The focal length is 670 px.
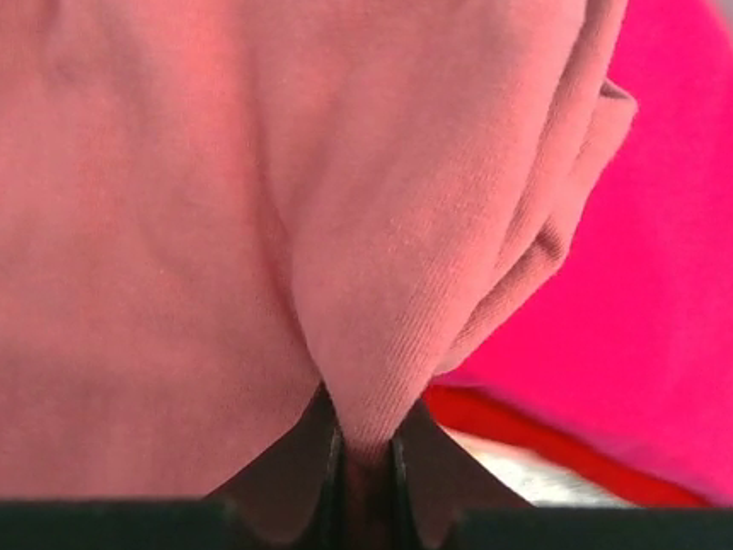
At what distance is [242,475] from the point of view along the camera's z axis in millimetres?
87

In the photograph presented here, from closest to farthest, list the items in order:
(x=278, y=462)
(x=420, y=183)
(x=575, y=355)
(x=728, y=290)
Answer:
1. (x=278, y=462)
2. (x=420, y=183)
3. (x=575, y=355)
4. (x=728, y=290)

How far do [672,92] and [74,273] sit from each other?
0.804 ft

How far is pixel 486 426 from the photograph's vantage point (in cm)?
28.2

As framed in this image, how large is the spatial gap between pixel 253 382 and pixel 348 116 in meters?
0.054

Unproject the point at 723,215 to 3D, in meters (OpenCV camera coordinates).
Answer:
(0.162, -0.027, 0.301)

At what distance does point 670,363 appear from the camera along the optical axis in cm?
27.3

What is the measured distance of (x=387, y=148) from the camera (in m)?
0.115

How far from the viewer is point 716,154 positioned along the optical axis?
0.299 m

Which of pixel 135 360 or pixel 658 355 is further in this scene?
pixel 658 355

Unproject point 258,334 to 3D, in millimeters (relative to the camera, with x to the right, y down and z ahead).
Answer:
(-21, 12, 129)

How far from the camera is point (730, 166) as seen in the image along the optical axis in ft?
1.004

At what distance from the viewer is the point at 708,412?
0.943 ft

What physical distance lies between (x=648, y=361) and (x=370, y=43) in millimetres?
202

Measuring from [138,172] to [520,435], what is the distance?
0.694 ft

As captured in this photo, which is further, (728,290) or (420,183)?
(728,290)

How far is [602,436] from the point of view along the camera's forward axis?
0.876ft

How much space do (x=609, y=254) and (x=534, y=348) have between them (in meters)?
0.048

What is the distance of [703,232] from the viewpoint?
29.0 centimetres

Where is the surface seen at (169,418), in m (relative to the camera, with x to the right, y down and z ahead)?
(-0.039, 0.028, 0.132)

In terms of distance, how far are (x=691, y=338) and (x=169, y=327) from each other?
233 mm

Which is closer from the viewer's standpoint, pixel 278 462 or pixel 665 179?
pixel 278 462

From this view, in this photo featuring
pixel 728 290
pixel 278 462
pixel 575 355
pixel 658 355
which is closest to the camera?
pixel 278 462
